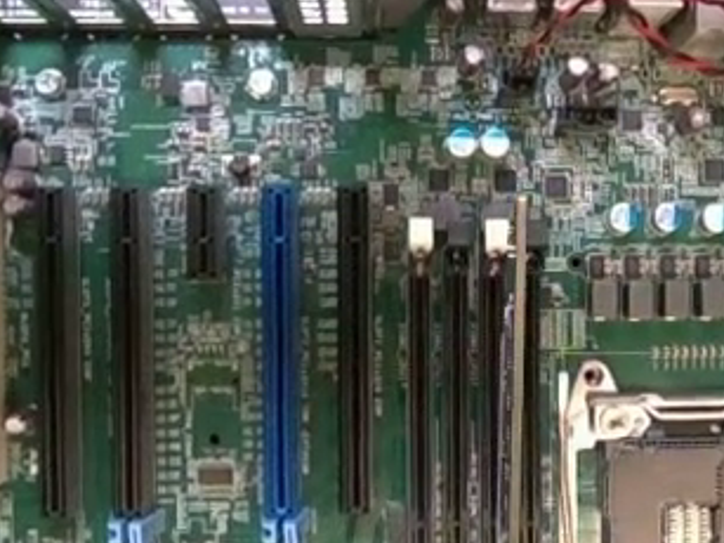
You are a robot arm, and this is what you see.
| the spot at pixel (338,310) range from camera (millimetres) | 255 |
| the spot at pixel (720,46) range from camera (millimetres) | 252 |
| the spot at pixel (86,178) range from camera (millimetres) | 267 |
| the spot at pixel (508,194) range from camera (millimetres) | 265 |
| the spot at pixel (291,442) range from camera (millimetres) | 255 |
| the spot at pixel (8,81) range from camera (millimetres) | 268 |
